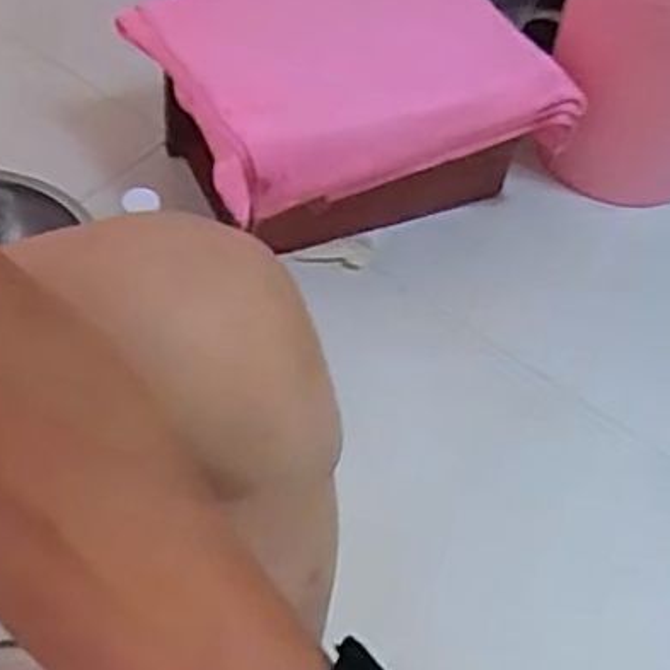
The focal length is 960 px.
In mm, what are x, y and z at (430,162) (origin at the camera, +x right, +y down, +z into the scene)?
(96, -175, 993)

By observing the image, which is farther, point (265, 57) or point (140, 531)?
point (265, 57)

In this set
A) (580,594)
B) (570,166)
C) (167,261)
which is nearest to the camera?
(167,261)

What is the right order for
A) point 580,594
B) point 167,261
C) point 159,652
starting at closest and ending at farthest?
point 159,652
point 167,261
point 580,594

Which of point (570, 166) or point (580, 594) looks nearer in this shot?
point (580, 594)

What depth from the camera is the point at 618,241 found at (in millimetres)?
1142

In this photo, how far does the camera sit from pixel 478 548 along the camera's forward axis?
0.996 metres

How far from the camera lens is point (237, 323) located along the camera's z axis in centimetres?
33.9

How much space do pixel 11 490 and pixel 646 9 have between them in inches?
34.93

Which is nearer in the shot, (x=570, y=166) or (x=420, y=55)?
(x=420, y=55)

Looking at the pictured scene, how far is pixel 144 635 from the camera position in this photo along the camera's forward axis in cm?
24.9

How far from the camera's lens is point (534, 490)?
101.7 centimetres

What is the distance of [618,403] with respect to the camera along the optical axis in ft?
3.398

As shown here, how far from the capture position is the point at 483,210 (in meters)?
1.174

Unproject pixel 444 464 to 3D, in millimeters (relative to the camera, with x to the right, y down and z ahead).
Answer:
(118, 143, 1068)

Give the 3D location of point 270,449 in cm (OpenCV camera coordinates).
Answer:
(-2.5, 4.3, 36.0)

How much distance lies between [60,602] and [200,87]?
0.774 m

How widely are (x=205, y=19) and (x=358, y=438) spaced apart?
1.598 feet

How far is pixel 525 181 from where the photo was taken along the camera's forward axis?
3.830 ft

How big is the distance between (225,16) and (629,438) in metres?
0.610

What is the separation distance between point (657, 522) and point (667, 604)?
86mm

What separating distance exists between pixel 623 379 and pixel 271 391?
76.8 centimetres

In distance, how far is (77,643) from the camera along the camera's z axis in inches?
10.02
